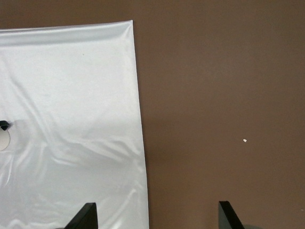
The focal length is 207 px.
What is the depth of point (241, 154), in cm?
61.6
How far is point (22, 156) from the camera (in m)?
0.641
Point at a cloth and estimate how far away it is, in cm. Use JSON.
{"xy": [69, 107], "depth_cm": 60.9}
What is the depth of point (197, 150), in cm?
61.9
